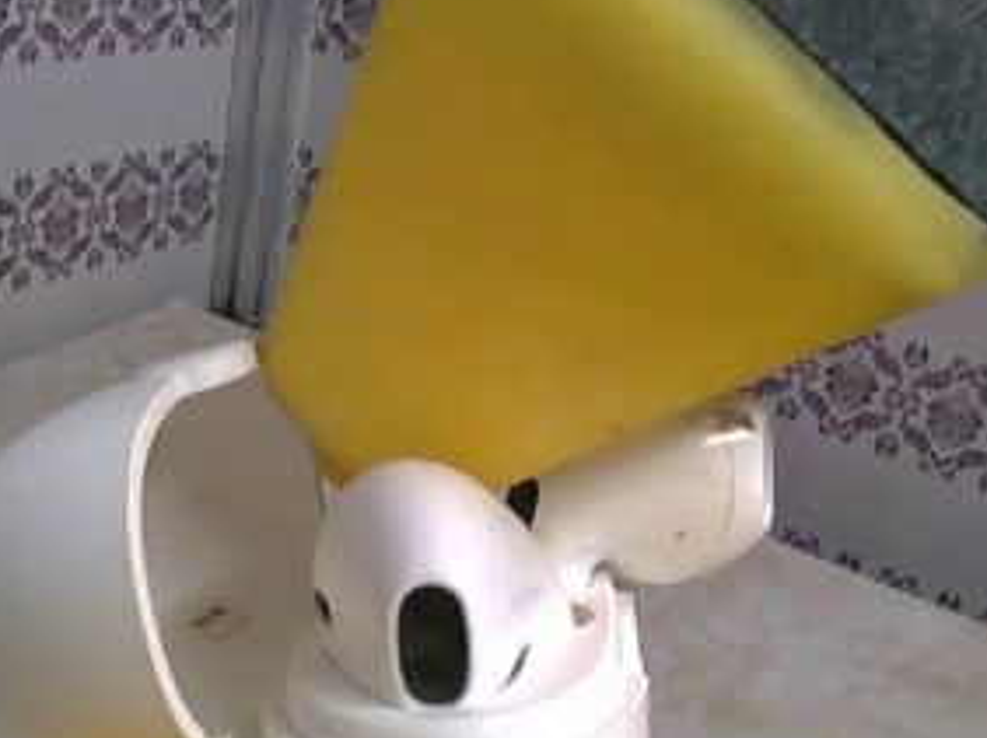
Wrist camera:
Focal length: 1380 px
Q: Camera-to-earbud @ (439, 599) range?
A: 72 mm.
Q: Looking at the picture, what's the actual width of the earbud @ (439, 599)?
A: Approximately 14 mm.
